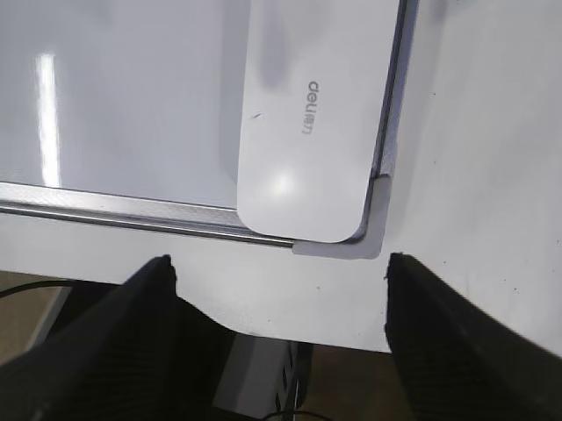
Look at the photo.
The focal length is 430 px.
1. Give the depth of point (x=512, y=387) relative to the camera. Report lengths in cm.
6.5 centimeters
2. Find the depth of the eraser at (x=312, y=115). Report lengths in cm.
19.5 centimeters
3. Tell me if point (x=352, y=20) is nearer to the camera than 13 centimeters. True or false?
false
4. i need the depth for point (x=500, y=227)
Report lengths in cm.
24.0 centimeters
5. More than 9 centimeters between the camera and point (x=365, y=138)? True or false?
true
